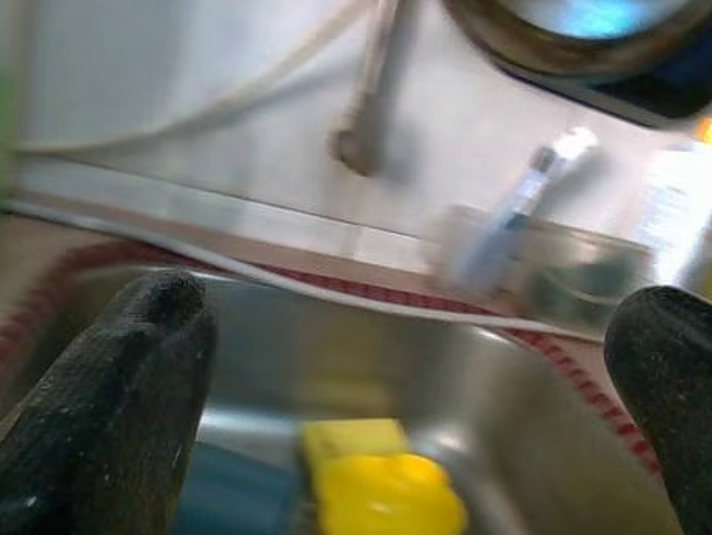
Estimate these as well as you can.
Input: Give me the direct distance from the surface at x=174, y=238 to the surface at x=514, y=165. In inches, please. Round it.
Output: Around 13 inches, point to point.
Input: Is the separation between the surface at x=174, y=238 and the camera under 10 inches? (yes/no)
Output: no
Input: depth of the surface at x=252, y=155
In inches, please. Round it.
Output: About 23 inches from the camera.
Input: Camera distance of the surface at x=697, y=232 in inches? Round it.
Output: Maybe 23 inches.
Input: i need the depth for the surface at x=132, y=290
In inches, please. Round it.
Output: The surface at x=132, y=290 sits about 4 inches away.
